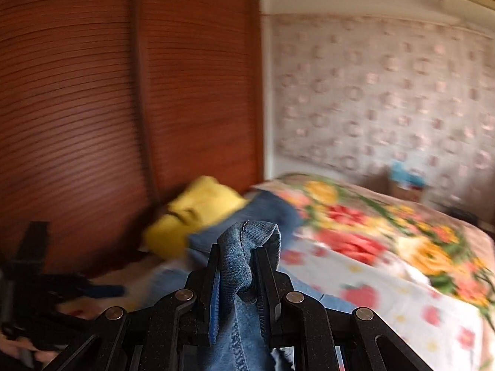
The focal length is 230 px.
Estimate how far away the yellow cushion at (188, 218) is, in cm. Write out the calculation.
Actual span ≈ 37.4 cm
Endpoints: (150, 250), (227, 186)
Apparent span = √((227 − 150)² + (250 − 186)²) = 100 px
Depth = focal length × actual span ÷ apparent span = 230 × 37.4 ÷ 100 = 86.0 cm
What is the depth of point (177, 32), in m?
0.766
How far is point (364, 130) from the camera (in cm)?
176.0
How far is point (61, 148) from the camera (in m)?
0.598
